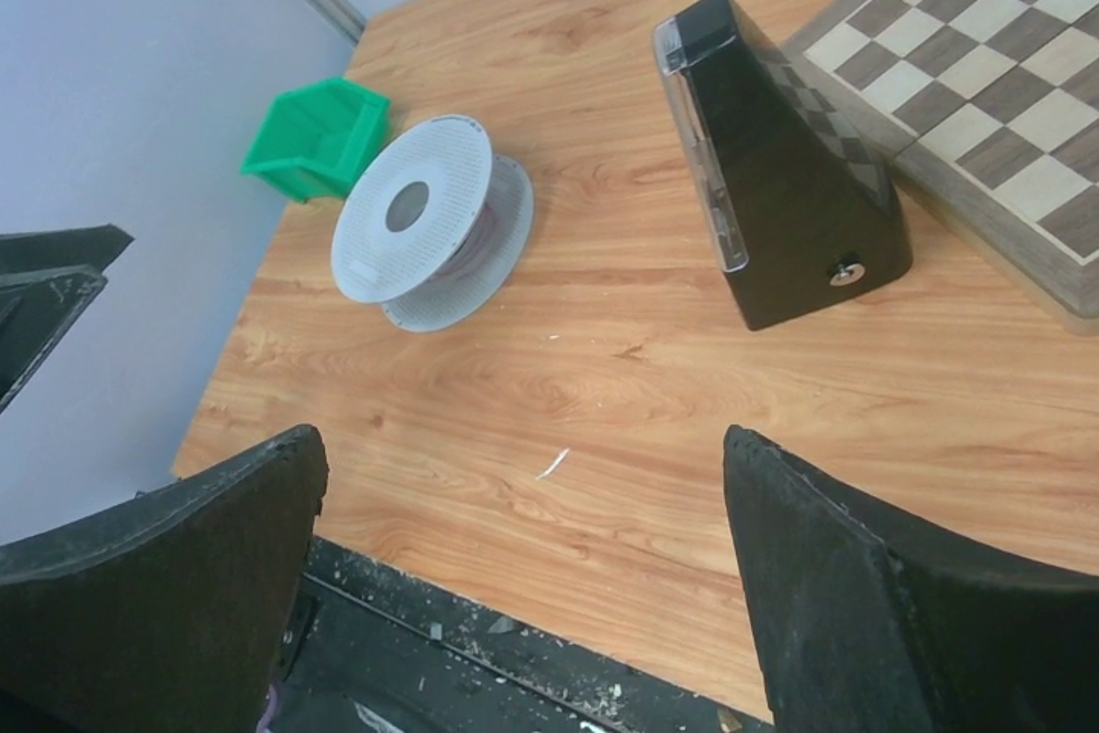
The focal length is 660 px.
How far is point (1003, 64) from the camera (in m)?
0.379
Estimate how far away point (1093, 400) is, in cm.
31.7
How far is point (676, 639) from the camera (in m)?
0.386
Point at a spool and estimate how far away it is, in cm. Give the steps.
Pixel: (437, 214)
Opposite edges: (377, 302), (492, 149)
Size in the image = sqrt((492 - 377)**2 + (302 - 149)**2) = 191 px
Real size ~ 16.3 cm
Depth = focal length * real size / size in the image = 660 * 16.3 / 191 = 56.3 cm
